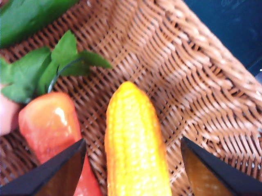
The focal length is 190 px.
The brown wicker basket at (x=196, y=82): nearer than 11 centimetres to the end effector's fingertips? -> yep
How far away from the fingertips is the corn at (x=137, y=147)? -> 0.6 centimetres
